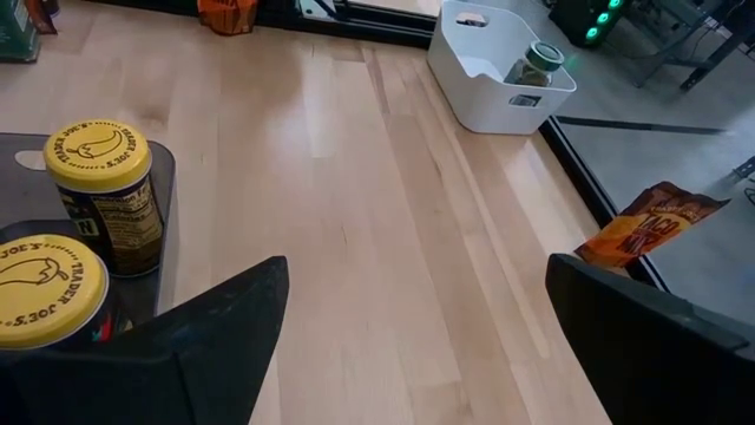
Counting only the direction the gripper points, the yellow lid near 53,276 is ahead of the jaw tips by 4.7 cm.
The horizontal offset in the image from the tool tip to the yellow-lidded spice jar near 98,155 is 16.1 cm left.
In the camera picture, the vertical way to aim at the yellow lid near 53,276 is down.
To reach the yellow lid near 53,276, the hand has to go left.
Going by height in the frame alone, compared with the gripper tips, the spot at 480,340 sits lower.
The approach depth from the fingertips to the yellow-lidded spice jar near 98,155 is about 10.6 cm.
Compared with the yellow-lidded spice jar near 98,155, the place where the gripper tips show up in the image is lower.
